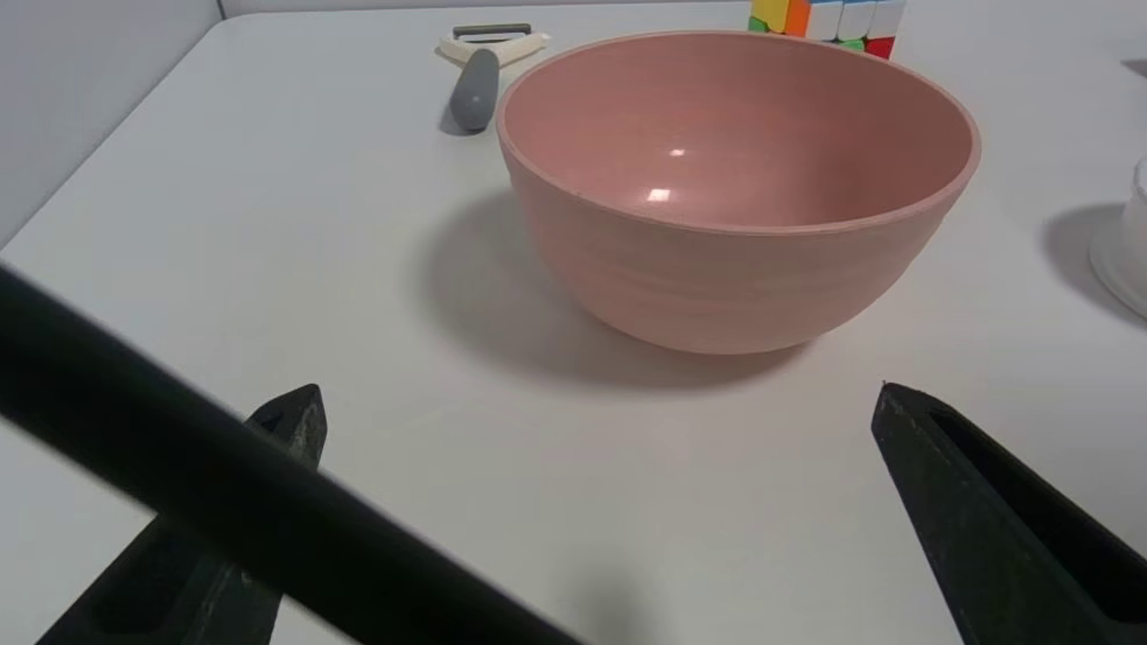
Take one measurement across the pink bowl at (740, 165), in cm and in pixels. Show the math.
Actual span: about 12.2 cm
Edge pixels: (516, 193), (959, 193)
Apparent span = 959 - 516 = 443 px
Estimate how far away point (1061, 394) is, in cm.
24.9
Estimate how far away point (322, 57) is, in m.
0.494
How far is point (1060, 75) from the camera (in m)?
0.435
